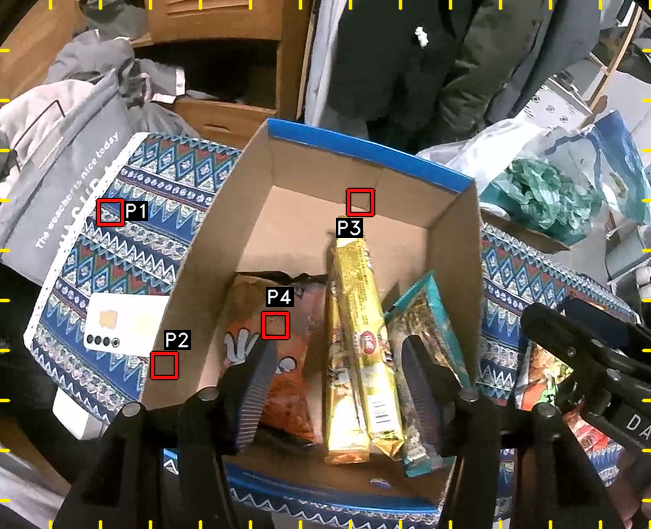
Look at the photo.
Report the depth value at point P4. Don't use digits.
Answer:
two hundred twenty-nine millimetres
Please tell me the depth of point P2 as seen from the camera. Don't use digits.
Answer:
one hundred seventy-three millimetres
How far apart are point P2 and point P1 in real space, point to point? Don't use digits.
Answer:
two hundred seventy-nine millimetres
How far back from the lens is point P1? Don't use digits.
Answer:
three hundred nine millimetres
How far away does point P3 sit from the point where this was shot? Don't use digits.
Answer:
three hundred thirty-four millimetres
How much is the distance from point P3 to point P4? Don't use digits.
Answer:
one hundred eighty-six millimetres
